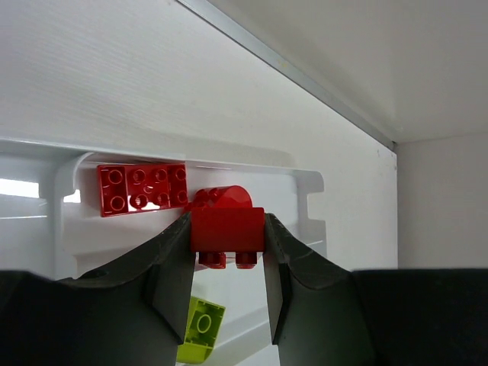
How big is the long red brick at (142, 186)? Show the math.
Real size ≈ 6.1 cm
Edge pixels: (99, 191), (186, 182)
Size in the image = √((186 - 99)² + (191 - 182)²) = 87 px
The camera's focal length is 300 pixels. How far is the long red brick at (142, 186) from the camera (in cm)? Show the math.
Depth = focal length · real size / size in the image = 300 · 6.1 / 87 = 21.0 cm
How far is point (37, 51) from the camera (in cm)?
17.7
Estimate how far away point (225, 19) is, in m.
0.293
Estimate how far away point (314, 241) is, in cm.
33.6
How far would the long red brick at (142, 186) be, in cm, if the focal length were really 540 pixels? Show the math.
Depth = focal length · real size / size in the image = 540 · 6.1 / 87 = 37.9 cm
